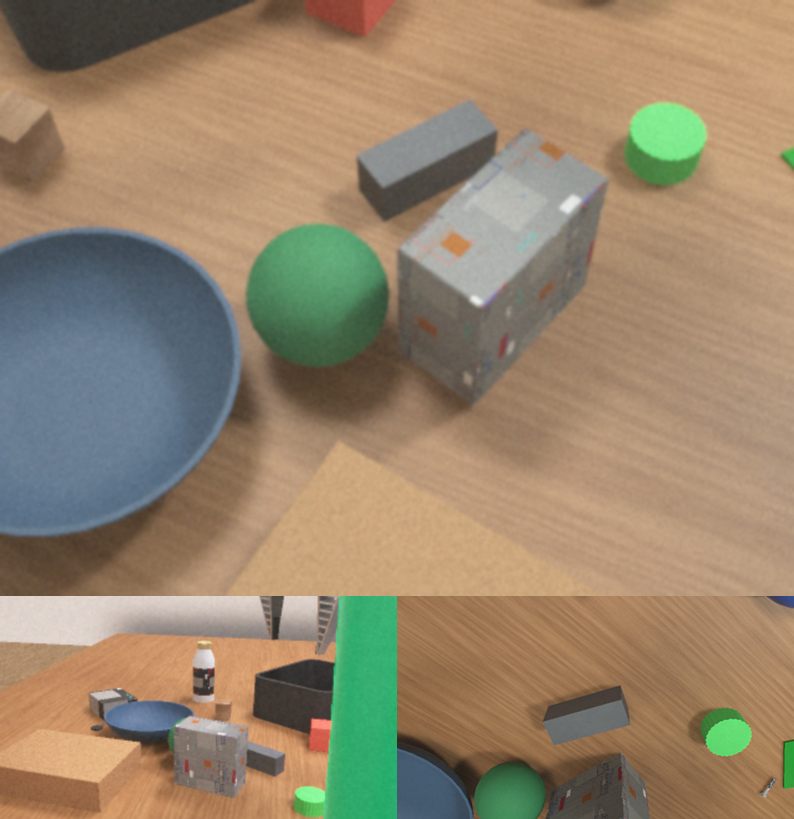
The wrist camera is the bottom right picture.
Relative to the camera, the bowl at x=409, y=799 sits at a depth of 36.2 centimetres.
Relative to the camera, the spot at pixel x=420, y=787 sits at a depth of 35.3 centimetres.
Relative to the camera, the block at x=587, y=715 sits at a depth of 27.3 centimetres.
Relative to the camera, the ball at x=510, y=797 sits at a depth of 28.2 centimetres.
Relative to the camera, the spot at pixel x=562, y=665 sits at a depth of 28.4 centimetres.
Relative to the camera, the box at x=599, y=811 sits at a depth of 27.2 centimetres.
